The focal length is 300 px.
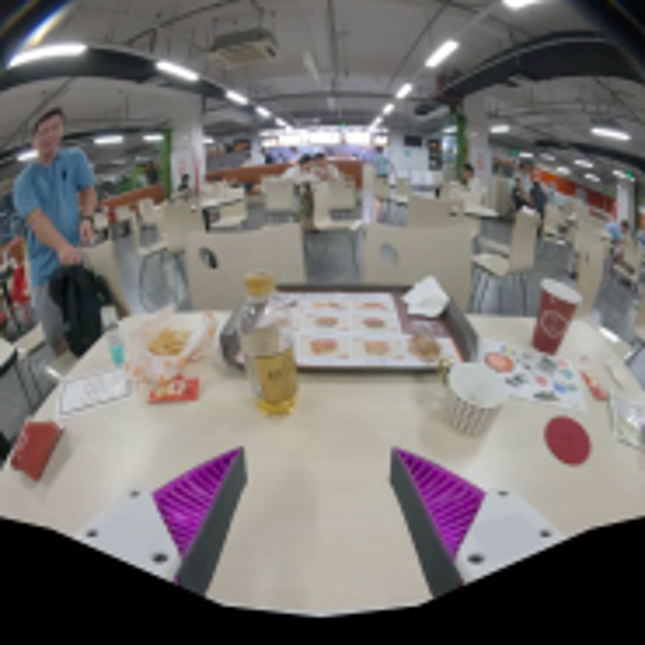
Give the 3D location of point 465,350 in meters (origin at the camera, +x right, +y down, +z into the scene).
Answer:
(0.232, 0.043, 0.456)

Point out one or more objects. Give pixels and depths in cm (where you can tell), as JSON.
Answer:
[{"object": "bowl", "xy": [165, 350], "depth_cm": 44.5}, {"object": "red cup", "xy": [556, 315], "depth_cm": 41.9}, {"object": "cream table", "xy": [315, 448], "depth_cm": 32.7}, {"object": "white ribbed cup", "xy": [472, 395], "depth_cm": 31.5}, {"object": "red disc", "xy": [570, 441], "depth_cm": 28.4}, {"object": "person", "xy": [61, 221]}]

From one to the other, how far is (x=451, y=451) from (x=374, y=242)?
23.56 inches

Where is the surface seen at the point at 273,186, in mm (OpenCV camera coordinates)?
(-639, -1800, 3706)

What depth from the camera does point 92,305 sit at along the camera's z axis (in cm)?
94.1

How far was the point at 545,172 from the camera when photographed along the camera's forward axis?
5.439 metres

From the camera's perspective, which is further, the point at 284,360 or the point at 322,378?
the point at 322,378

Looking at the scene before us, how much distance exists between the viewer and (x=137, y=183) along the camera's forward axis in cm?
609.3

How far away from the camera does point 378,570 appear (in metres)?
0.195

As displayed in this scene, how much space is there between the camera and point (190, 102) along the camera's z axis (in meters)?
5.137

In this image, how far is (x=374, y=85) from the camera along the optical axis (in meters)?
5.266

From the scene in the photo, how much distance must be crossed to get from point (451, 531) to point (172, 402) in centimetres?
41.0

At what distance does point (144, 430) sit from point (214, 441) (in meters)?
0.108

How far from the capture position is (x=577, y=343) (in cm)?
48.6

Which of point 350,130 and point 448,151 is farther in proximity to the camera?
point 350,130

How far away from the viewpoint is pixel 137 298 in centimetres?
267.8

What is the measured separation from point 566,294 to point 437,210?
131.6cm
